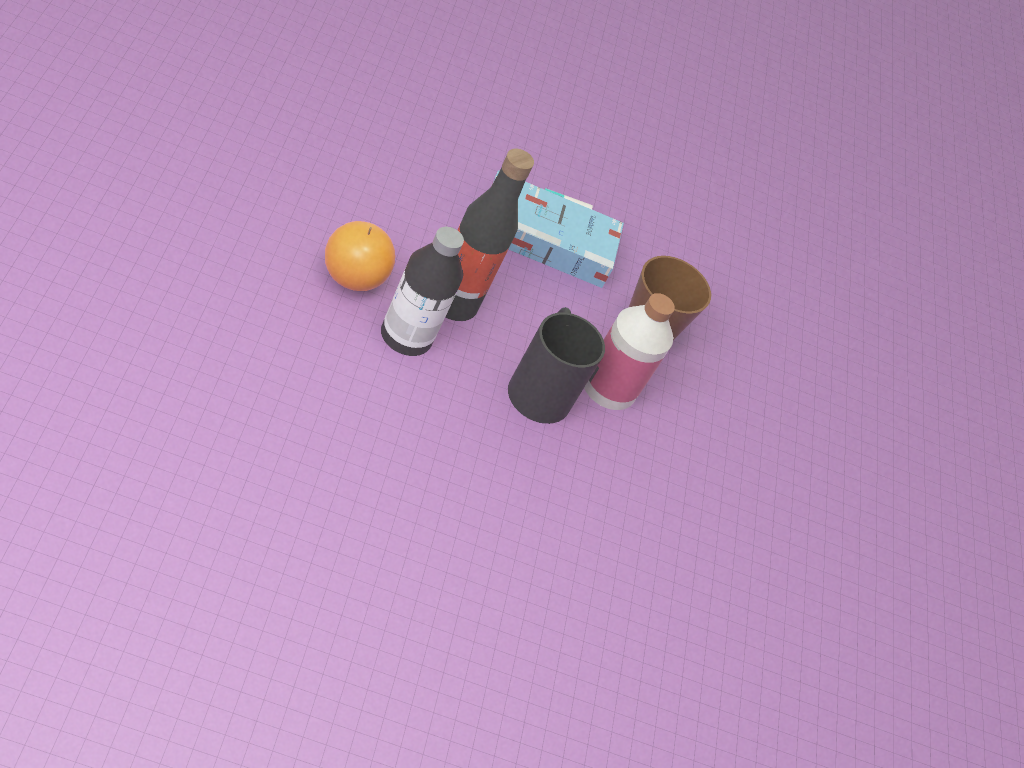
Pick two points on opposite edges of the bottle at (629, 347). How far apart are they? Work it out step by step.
Actual span: about 6.6 cm
Endpoints: (607, 333), (657, 366)
Span in pixels = sqrt((657 - 607)^2 + (366 - 333)^2) = 60 px
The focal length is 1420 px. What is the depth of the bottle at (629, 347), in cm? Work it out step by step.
Distance = focal length * actual span / span in pixels = 1420 * 6.6 / 60 = 156.2 cm
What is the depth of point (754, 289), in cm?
184.1
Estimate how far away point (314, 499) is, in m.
1.411
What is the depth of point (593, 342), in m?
1.552
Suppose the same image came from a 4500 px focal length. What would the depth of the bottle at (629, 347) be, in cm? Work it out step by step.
Distance = focal length * actual span / span in pixels = 4500 * 6.6 / 60 = 495.0 cm
